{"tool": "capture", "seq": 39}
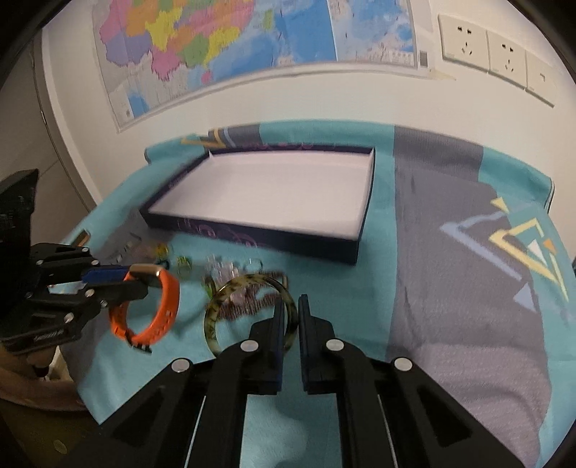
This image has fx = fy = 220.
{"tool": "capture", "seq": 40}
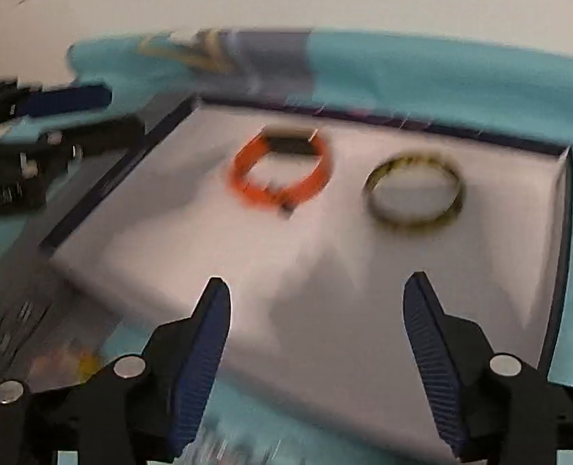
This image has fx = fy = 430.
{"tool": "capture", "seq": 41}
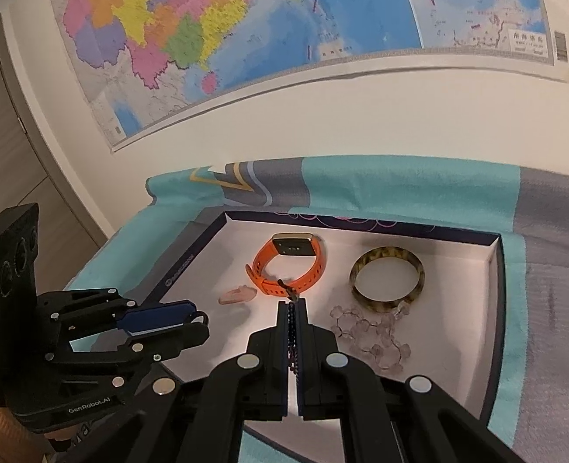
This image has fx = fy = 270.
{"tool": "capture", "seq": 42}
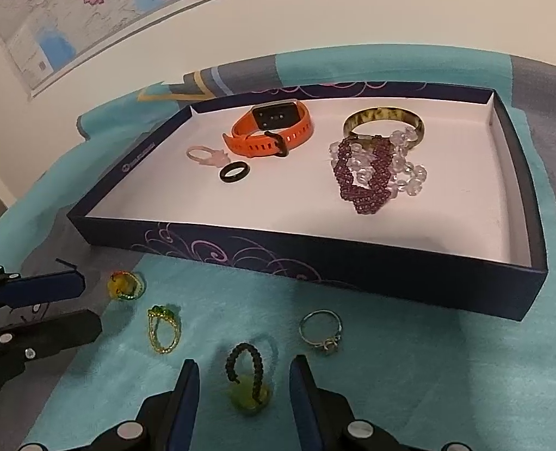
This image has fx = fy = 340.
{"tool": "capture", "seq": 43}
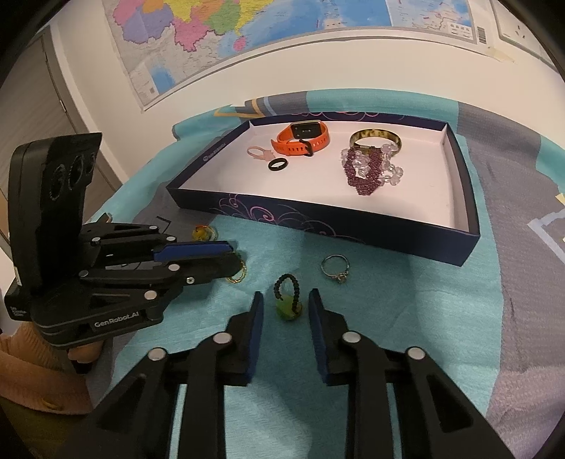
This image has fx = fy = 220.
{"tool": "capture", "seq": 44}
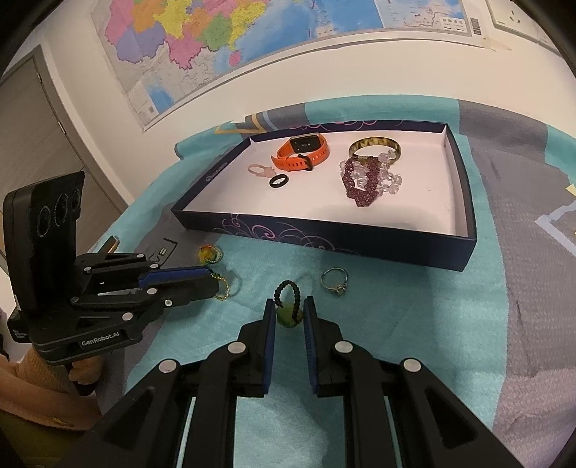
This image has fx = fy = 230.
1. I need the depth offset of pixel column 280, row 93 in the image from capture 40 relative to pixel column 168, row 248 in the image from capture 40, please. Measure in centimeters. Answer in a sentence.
Pixel column 280, row 93 in the image from capture 40 is 12.9 cm farther back.
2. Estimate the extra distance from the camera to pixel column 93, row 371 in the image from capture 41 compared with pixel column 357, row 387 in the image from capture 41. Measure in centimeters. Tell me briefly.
Roughly 4.1 cm.
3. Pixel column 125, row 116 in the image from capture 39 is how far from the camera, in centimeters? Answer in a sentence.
It's roughly 48.7 cm from the lens.
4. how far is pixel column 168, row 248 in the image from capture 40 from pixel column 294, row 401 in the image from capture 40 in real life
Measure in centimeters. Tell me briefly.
~14.8 cm
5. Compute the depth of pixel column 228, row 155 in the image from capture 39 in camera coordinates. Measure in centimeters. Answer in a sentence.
Pixel column 228, row 155 in the image from capture 39 sits about 36.2 cm away.
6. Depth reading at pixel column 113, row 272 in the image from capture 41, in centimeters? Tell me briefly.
Close to 37.5 cm.
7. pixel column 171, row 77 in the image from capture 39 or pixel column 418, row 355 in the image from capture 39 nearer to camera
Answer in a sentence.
I'd say pixel column 418, row 355 in the image from capture 39.
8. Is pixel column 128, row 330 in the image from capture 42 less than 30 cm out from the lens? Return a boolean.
True
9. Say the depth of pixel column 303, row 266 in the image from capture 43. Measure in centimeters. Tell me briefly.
About 14.6 cm.
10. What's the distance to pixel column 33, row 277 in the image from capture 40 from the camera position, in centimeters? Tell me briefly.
Approximately 28.4 cm.
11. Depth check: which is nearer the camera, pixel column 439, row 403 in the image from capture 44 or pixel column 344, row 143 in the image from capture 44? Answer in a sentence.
That's pixel column 439, row 403 in the image from capture 44.
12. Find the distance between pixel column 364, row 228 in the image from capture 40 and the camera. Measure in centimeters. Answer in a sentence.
I'd estimate 24.1 cm.
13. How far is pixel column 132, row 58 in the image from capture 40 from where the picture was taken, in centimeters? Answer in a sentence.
Pixel column 132, row 58 in the image from capture 40 sits about 48.1 cm away.
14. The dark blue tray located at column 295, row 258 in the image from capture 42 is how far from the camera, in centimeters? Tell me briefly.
Roughly 14.6 cm from the viewpoint.
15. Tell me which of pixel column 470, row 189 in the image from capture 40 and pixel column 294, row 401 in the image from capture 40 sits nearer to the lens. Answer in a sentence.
Pretty sure it's pixel column 294, row 401 in the image from capture 40.
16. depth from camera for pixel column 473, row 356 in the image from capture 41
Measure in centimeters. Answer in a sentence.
The camera is 13.0 cm from pixel column 473, row 356 in the image from capture 41.
